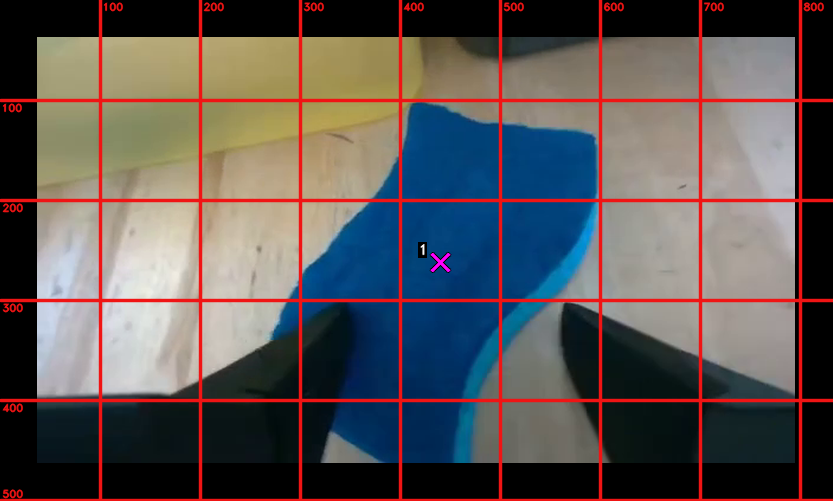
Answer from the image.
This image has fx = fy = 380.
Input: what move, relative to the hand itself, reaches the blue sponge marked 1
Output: 0.5 cm to the left; 1.9 cm up; 0.5 cm back
